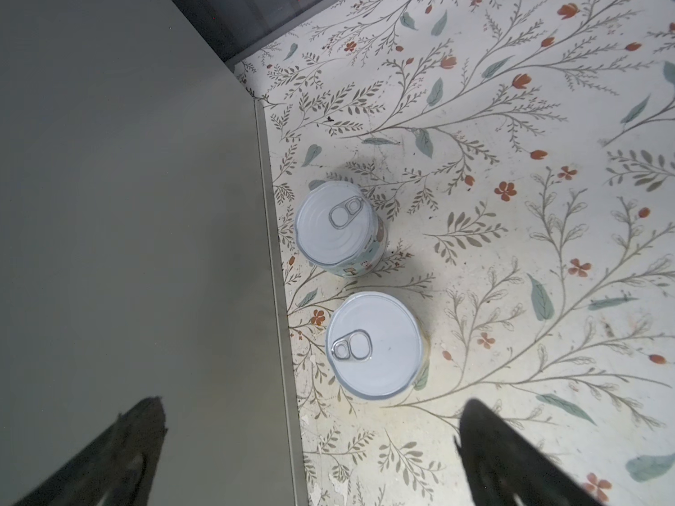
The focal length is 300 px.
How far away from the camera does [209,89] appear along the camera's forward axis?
301 millimetres

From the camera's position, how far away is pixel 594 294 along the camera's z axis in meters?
0.25

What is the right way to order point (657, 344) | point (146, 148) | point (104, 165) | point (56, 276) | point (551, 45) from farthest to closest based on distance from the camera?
point (551, 45)
point (657, 344)
point (146, 148)
point (104, 165)
point (56, 276)

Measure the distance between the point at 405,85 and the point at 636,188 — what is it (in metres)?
0.22

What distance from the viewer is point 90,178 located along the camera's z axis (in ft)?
0.53

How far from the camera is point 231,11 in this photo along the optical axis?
17.05 inches

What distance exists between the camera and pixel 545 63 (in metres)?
0.30

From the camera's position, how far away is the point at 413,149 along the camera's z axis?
1.068 feet

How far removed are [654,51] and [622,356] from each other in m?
0.23

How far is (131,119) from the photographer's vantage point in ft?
0.65

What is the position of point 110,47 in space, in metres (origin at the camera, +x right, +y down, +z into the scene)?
(-0.158, -0.134, 0.193)

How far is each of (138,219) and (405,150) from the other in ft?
0.85

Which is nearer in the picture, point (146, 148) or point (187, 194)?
point (146, 148)

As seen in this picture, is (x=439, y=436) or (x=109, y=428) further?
(x=439, y=436)

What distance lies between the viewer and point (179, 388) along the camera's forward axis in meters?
0.19

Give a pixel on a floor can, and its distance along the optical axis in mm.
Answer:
(376, 344), 236 mm

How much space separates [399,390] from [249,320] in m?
0.14

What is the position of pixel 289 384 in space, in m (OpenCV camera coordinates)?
(-0.050, 0.123, 0.306)
